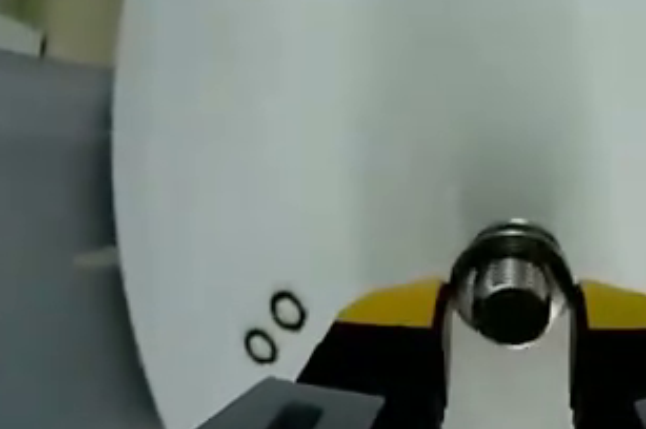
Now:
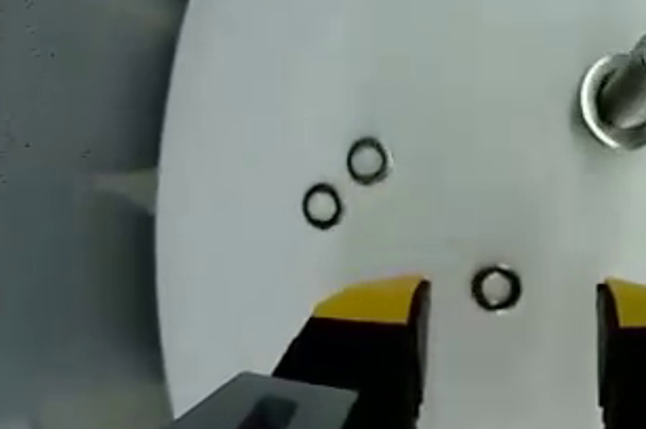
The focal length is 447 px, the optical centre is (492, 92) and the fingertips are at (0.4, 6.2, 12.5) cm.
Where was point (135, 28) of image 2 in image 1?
[68, 143]
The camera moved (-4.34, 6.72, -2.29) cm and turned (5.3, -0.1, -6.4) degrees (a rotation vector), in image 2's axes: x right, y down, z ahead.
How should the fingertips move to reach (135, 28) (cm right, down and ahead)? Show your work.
Match in image 1: (68, 143)
Lens distortion: too large to triangulate
Depth by eye ≈ 17.8 cm
Right of the camera ≈ -18.8 cm
Down from the camera ≈ -3.4 cm
Offset = (right, down, depth) − fingertips = (-18.8, -3.4, 17.8) − (0.4, 6.2, 12.5) = (-19.2, -9.6, 5.3) cm
Between the fingers? no
